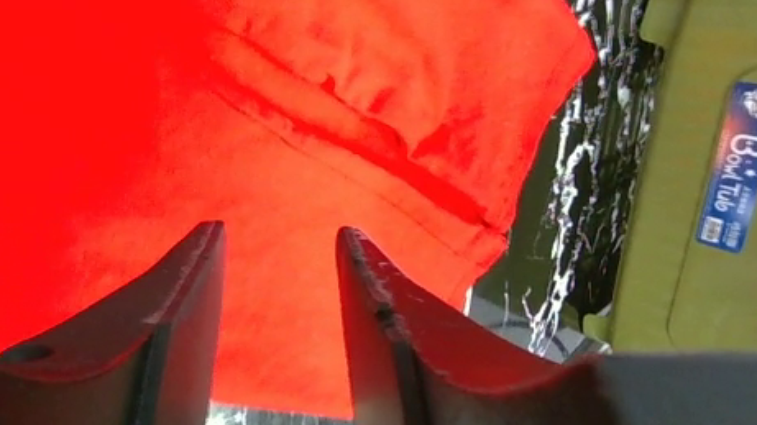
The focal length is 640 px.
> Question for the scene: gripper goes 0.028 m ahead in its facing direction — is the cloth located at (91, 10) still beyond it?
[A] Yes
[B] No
A
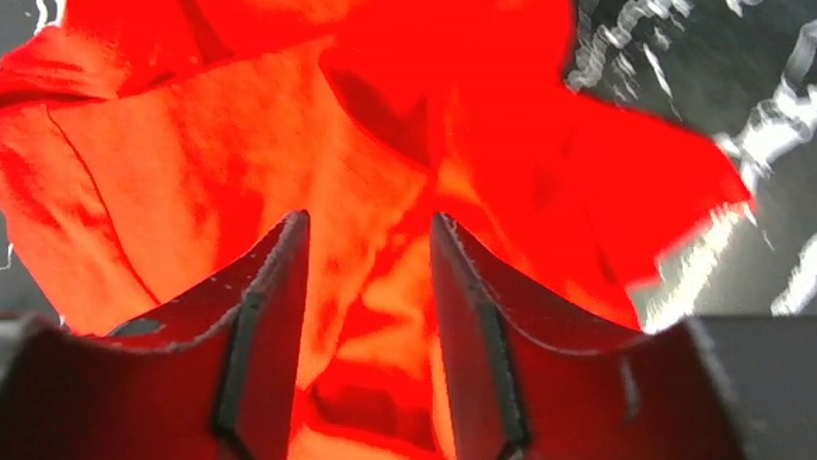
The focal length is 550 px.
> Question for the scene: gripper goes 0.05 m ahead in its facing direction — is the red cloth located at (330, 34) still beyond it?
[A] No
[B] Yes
B
